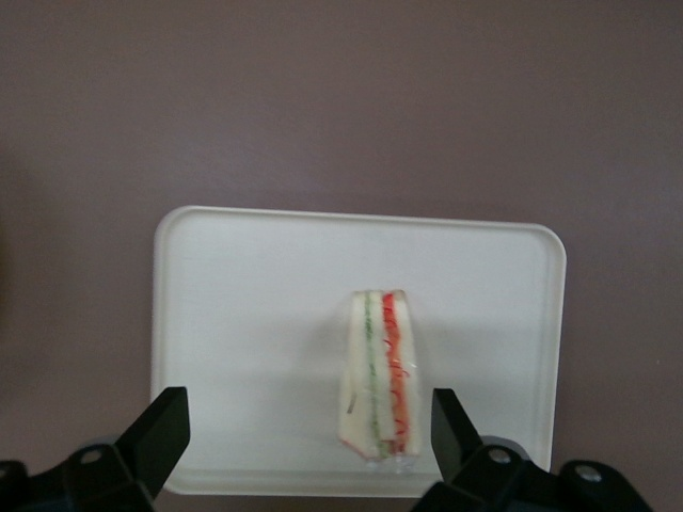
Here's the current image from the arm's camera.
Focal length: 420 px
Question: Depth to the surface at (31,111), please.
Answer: 0.367 meters

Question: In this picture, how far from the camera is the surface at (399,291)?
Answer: 0.386 meters

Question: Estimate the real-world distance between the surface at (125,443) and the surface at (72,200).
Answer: 0.336 meters

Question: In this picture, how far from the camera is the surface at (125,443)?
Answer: 0.114 meters

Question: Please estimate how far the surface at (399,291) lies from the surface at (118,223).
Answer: 0.265 meters

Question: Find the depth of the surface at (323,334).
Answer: 0.387 meters

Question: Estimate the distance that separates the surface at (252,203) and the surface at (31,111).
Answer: 0.211 meters

